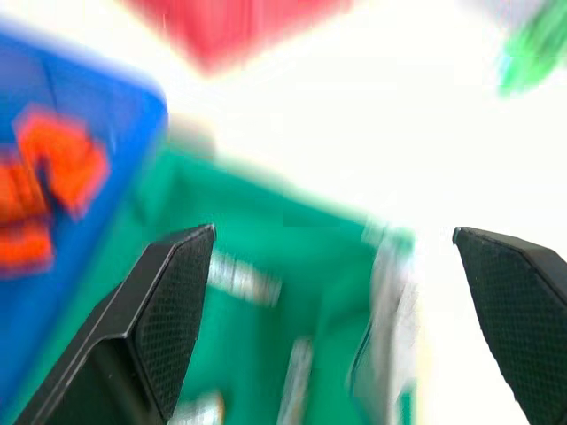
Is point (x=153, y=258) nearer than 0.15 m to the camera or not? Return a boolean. true
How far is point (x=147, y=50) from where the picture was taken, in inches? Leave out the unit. 11.2
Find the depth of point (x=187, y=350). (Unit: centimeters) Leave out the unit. 7.6
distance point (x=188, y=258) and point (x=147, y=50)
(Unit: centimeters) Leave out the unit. 26.7
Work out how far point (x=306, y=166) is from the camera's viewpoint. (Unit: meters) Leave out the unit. 0.285
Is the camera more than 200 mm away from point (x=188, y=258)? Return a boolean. false
